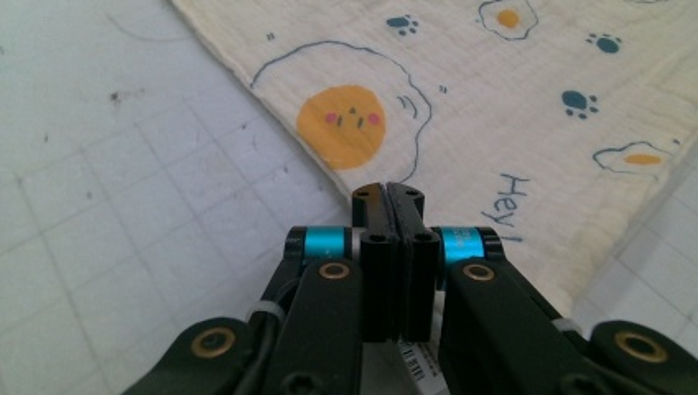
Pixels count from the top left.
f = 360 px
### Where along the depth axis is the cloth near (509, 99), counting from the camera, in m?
0.150 m

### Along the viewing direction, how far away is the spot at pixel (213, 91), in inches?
5.6 in

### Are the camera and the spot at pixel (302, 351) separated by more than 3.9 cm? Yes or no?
yes

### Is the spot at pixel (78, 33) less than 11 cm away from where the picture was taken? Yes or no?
no

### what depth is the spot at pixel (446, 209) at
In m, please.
0.121 m

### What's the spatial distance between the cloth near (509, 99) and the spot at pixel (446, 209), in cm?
6.4 cm

